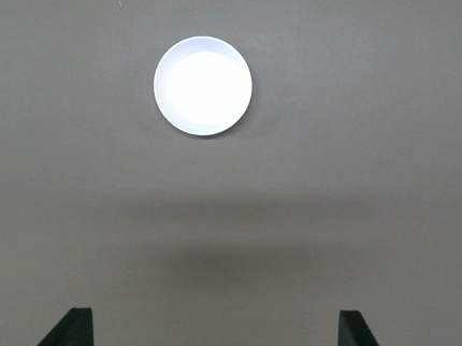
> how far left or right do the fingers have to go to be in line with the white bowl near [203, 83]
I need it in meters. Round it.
left: 0.04 m
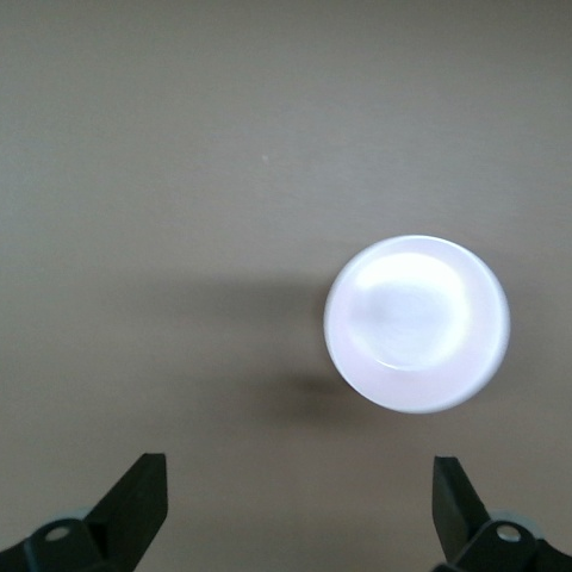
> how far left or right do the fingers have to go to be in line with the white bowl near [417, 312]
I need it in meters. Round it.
right: 0.08 m
